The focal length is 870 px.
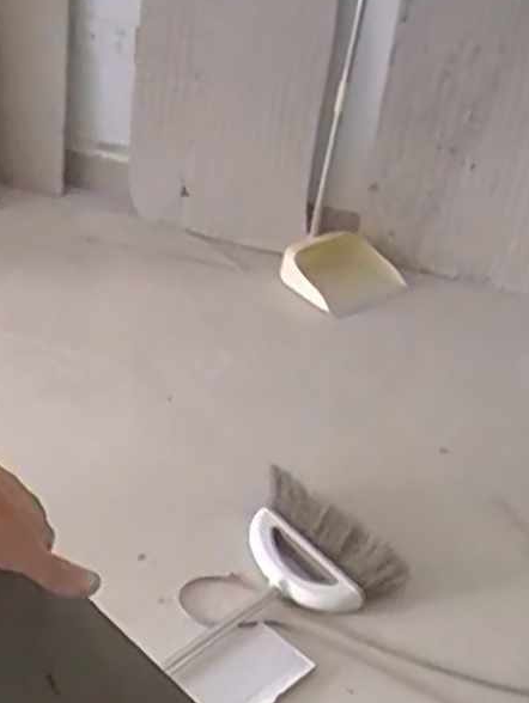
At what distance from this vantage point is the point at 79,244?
2231mm

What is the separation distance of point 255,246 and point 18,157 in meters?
0.677

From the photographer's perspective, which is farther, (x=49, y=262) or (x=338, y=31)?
(x=49, y=262)

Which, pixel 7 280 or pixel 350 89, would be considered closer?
pixel 350 89

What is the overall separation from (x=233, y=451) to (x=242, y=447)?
0.85 inches

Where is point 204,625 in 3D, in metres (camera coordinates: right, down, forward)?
(-0.080, 0.364, 1.133)

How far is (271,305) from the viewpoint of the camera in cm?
199.7

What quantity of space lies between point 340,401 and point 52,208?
945 millimetres

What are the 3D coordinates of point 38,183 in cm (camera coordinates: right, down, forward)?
(-58.7, -43.6, 227.4)

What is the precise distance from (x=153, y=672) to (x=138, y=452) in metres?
1.398

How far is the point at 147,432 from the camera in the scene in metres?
2.020

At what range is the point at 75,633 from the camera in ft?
2.043

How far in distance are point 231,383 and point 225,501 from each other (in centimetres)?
27.2

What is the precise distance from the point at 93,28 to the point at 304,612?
1631 mm

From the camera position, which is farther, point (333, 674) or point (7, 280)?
point (7, 280)

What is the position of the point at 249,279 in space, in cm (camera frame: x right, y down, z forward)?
(-3.5, -16.9, 204.5)

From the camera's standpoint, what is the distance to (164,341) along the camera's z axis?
2.063 meters

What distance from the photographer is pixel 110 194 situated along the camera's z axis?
2256mm

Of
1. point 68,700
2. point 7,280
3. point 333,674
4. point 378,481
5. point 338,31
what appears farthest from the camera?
point 7,280

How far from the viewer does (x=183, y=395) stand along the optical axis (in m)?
1.971

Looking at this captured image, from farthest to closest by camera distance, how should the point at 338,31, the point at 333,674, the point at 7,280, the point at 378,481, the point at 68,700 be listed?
the point at 7,280 > the point at 338,31 > the point at 378,481 > the point at 333,674 > the point at 68,700

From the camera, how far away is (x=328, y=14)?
6.327ft

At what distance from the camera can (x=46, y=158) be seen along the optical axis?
2268 millimetres
